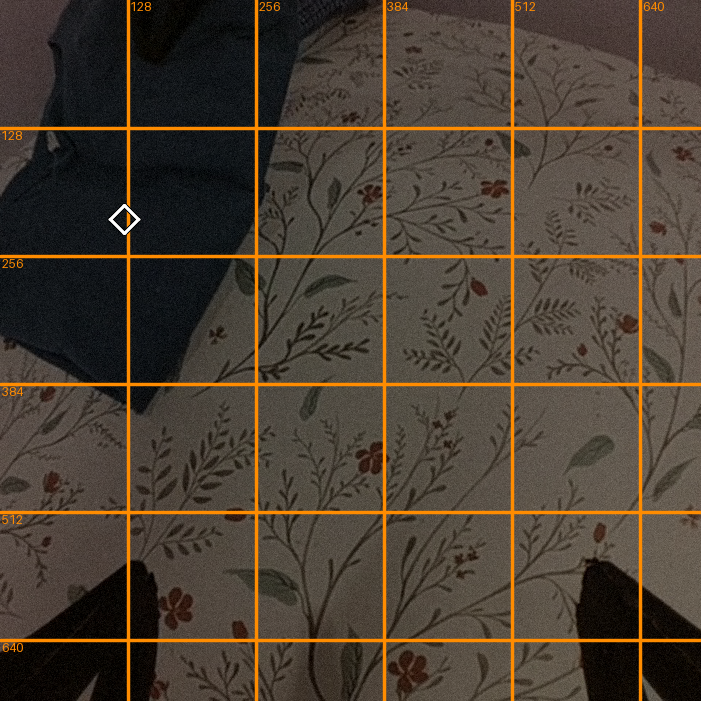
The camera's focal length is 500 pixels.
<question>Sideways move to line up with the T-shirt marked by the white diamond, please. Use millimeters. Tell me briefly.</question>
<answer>That's 146 mm left.</answer>
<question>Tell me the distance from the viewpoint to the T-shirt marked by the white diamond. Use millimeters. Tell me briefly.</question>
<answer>Approximately 269 mm.</answer>
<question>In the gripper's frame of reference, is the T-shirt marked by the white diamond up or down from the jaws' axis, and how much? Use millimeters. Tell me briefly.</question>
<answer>39 mm up relative to the gripper axis.</answer>
